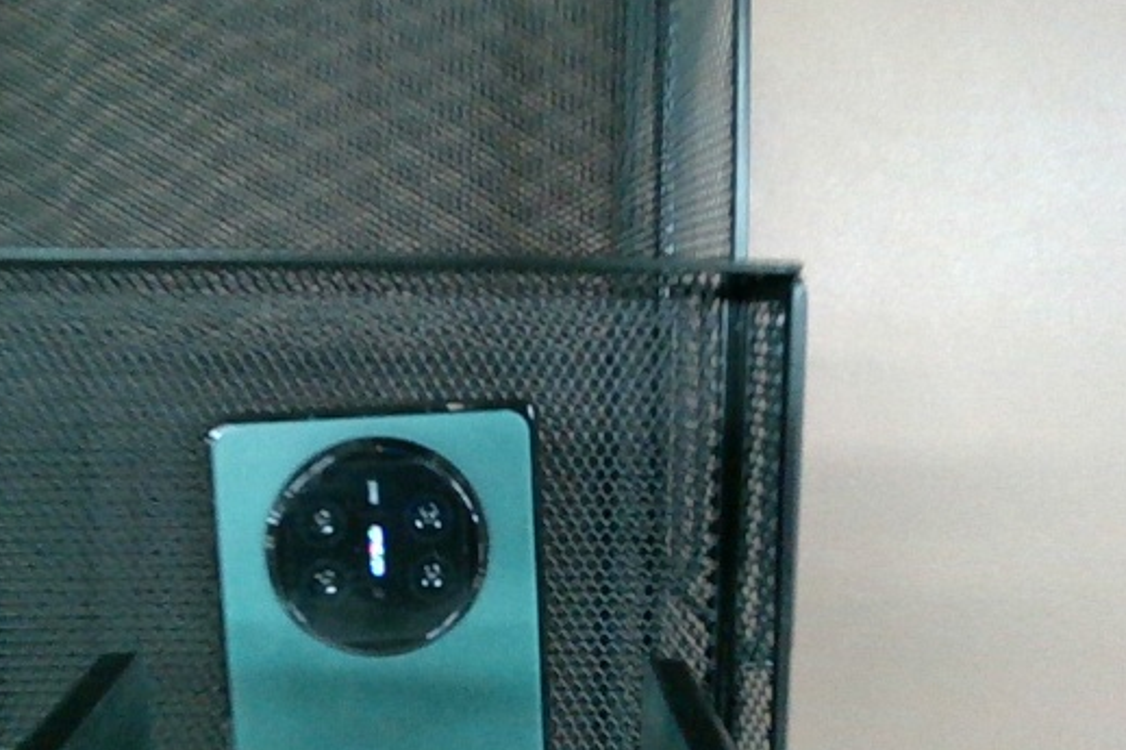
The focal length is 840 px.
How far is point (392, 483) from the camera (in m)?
0.178
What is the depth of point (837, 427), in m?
0.323
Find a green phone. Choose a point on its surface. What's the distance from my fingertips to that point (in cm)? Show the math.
Where the fingertips would meet: at (402, 679), depth ≈ 16.4 cm
Green phone: at (377, 533), depth ≈ 17.8 cm
Forward = object depth − fingertip depth = 17.8 − 16.4 = 1.4 cm
Right of the fingertips ≈ -0.6 cm
Down from the fingertips ≈ -2.6 cm
Total distance = √(forward² + right² + down²) = √(1.4² + (-0.6)² + (-2.6)²) = 3.0 cm
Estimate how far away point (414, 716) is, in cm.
18.2
